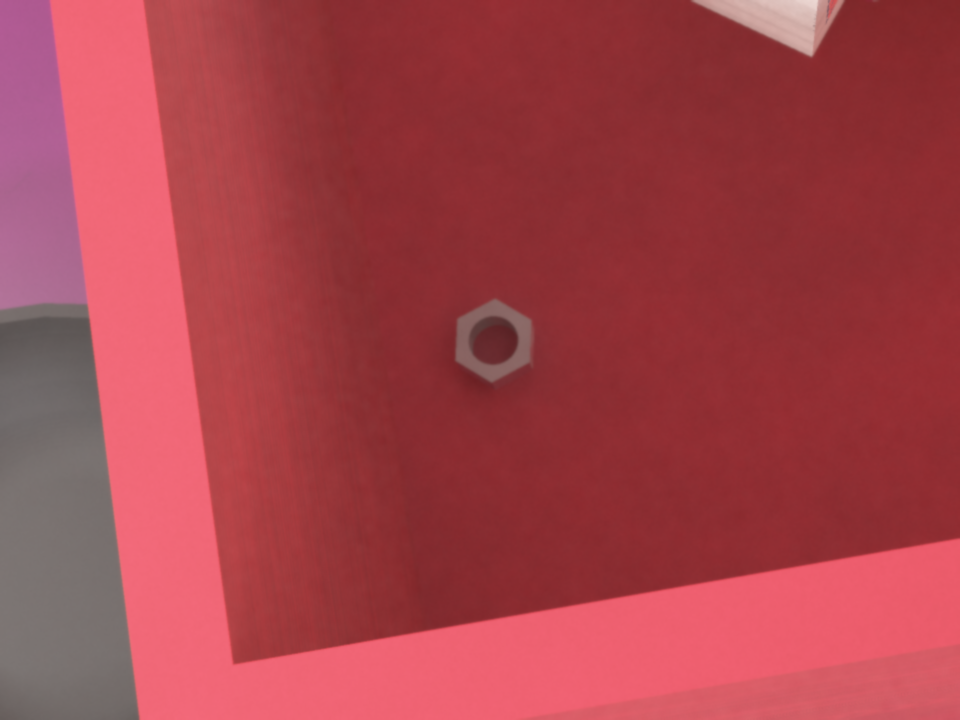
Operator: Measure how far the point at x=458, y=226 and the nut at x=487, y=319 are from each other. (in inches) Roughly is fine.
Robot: 1 inch
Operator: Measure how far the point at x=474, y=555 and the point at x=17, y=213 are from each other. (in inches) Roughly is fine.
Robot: 5 inches
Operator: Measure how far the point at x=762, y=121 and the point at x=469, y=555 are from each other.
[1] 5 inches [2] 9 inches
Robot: [1]
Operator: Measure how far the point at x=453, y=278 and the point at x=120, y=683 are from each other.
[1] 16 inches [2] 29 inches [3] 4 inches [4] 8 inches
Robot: [3]
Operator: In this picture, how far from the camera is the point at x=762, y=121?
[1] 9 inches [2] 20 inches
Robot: [2]
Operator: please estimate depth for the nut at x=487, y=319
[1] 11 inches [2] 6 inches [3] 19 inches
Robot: [3]
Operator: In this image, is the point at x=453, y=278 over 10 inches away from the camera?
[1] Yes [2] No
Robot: [1]
